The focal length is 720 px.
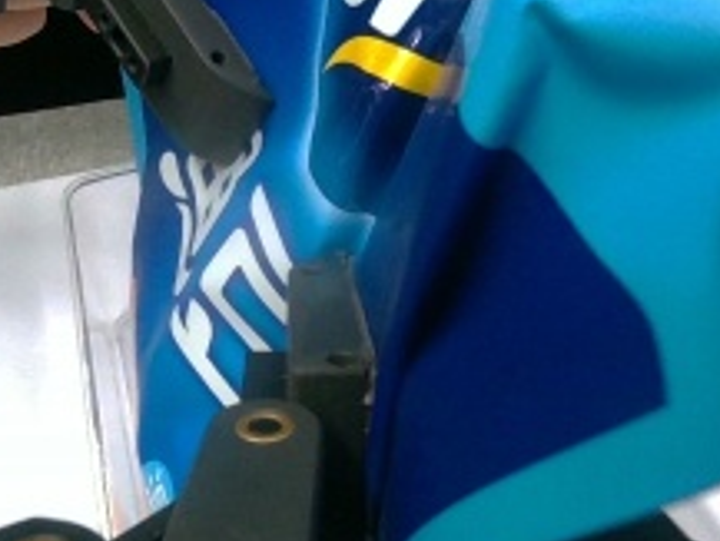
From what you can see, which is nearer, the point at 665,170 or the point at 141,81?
the point at 665,170

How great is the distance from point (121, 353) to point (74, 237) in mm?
78

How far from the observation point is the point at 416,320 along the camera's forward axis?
0.067 meters

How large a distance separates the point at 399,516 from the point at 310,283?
0.120 ft

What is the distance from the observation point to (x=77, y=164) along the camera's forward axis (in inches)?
50.89

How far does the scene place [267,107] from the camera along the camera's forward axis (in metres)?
0.122

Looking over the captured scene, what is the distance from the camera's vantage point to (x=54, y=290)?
318mm

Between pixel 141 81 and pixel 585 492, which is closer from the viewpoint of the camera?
pixel 585 492

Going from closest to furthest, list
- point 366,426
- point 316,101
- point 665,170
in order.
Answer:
point 665,170 → point 366,426 → point 316,101

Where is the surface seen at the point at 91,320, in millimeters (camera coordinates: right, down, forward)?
(-118, 22, 307)

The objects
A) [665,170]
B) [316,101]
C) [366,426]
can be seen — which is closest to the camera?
[665,170]

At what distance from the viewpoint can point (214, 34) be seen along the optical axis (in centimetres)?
12.7

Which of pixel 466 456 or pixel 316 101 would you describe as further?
pixel 316 101

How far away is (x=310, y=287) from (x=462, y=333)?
3.8 cm

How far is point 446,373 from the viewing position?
0.208 feet

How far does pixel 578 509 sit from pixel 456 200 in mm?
25

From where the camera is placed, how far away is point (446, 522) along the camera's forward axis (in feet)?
0.204

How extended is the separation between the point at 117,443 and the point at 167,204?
14.0 centimetres

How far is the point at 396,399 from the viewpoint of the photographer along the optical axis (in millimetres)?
73

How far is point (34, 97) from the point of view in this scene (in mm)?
1174

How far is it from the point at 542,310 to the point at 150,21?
0.104 metres

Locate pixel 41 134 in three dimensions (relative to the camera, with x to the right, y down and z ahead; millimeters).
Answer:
(-623, -266, 1354)

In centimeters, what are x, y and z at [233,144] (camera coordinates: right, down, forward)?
(-2.2, -2.2, 12.3)
